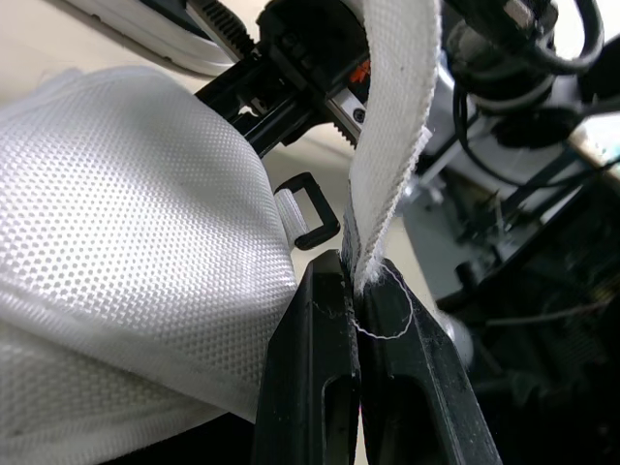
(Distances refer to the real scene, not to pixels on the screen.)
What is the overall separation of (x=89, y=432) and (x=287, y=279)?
0.05m

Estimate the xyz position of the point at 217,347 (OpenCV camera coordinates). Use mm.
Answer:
(-19, 23, 77)

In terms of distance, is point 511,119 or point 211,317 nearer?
point 211,317

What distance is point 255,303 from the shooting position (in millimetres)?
88

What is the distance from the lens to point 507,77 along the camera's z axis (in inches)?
9.39

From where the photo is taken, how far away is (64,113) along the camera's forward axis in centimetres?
8.9

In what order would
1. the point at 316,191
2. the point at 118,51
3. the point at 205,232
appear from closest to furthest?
the point at 205,232
the point at 316,191
the point at 118,51

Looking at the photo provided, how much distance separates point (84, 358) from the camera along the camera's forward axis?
6.7 cm

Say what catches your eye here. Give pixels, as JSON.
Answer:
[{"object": "strap", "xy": [392, 127]}]

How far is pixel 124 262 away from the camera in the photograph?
0.08 meters

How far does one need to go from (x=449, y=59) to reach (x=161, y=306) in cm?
24.6

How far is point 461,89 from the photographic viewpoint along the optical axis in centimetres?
26.8

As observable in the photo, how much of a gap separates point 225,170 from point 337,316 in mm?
64

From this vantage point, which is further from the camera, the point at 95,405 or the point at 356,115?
the point at 356,115

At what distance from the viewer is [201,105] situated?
0.398ft

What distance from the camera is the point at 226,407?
0.07 metres

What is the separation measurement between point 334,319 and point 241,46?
0.14 meters

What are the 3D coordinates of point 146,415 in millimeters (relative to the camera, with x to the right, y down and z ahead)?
(-31, 34, 71)
